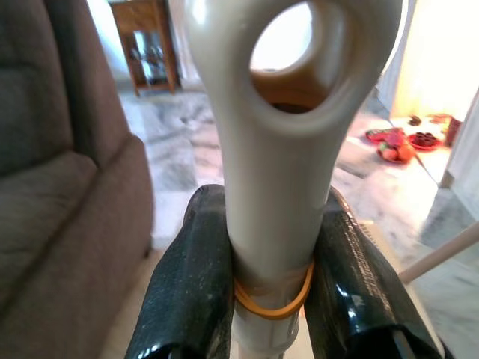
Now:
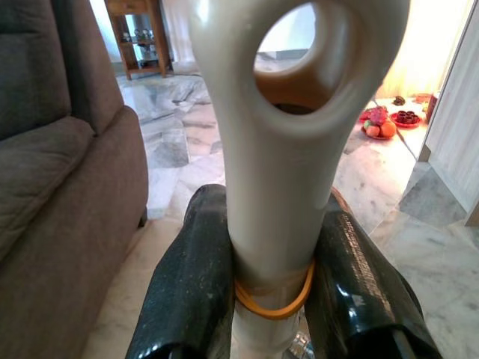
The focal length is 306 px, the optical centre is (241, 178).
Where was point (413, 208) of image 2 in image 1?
[437, 241]
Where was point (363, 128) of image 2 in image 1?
[379, 150]
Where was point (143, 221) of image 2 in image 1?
[147, 251]
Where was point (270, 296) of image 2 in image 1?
on the gripper
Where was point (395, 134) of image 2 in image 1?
[413, 158]
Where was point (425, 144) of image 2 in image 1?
[447, 170]
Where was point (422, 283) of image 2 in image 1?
[453, 332]
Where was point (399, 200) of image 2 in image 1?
[421, 231]
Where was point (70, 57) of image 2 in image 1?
[73, 88]
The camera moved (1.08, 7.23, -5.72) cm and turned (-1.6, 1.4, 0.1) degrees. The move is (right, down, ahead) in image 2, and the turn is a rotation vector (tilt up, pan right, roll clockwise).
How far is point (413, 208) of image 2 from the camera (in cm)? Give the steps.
In image 1: (437, 241)
Lens distortion: small
With the camera's turn undone = (437, 241) rotated by (1.6, -1.4, -0.1) degrees = (426, 231)
Disparity in y = 231 - 208 = 23 px
Pixels from centre = 231 - 178 = 53 px
Depth = (focal length * move down - pixels from centre * move ahead) / disparity = (306 * 7.23 - 53 * (-5.72)) / 23 = (2212.38 - (-303.16)) / 23 = 2515.54 / 23 = 109.4 cm
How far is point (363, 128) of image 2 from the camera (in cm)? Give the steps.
In image 1: (379, 150)
Lens distortion: small
With the camera's turn undone = (379, 150) rotated by (1.6, -1.4, -0.1) degrees = (370, 141)
Disparity in y = 141 - 128 = 13 px
Pixels from centre = 141 - 178 = -37 px
Depth = (focal length * move down - pixels from centre * move ahead) / disparity = (306 * 7.23 - (-37) * (-5.72)) / 13 = (2212.38 - 211.64) / 13 = 2000.74 / 13 = 153.9 cm
